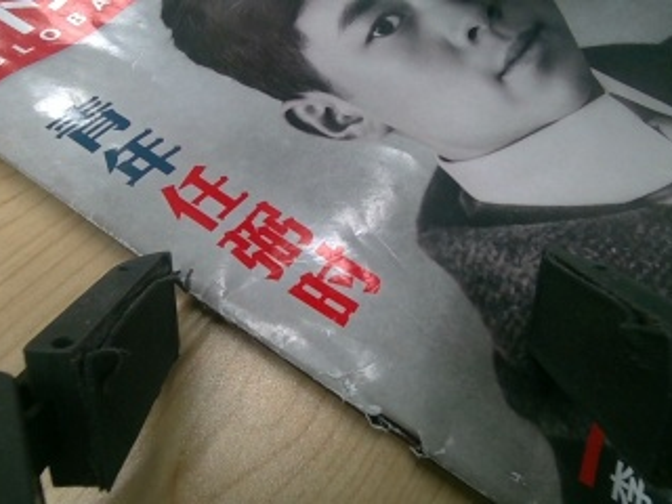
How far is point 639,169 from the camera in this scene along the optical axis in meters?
0.131

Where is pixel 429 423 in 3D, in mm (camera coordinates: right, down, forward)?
(19, 35, 93)

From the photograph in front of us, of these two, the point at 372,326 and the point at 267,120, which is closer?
the point at 372,326

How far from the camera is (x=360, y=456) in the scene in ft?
0.306

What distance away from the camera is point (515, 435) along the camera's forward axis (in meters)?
0.094

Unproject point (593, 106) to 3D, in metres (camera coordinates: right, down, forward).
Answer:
(0.078, -0.044, 0.143)

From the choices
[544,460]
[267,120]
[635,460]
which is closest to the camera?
[635,460]

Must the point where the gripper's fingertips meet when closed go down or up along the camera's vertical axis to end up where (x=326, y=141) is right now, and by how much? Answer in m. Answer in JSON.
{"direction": "up", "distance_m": 0.038}

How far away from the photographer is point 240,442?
0.092 meters

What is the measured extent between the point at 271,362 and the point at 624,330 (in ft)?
0.216

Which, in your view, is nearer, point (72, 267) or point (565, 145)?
point (72, 267)

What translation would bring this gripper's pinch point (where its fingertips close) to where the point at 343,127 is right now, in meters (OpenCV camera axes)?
(0.000, -0.043, 0.015)

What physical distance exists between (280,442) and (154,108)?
0.309 ft

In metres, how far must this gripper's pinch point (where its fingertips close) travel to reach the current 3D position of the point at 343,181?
0.027

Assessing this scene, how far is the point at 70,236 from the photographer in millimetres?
110

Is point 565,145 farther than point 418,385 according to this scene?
Yes

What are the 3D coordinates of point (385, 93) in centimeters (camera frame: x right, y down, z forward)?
(1.4, -4.7, 13.7)

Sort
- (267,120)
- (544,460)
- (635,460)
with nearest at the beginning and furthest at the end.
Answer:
1. (635,460)
2. (544,460)
3. (267,120)

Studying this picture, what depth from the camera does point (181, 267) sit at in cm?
10.1

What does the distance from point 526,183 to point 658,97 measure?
60 mm

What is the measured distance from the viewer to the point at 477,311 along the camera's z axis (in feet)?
0.348

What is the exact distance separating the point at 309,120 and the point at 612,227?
0.083m

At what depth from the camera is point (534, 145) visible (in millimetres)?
133

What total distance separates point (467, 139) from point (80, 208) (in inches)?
4.08

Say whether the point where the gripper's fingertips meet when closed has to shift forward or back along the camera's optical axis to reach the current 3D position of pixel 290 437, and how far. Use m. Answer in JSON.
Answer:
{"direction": "back", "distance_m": 0.020}

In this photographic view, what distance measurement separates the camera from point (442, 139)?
130 millimetres

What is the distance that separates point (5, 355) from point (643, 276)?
140 mm
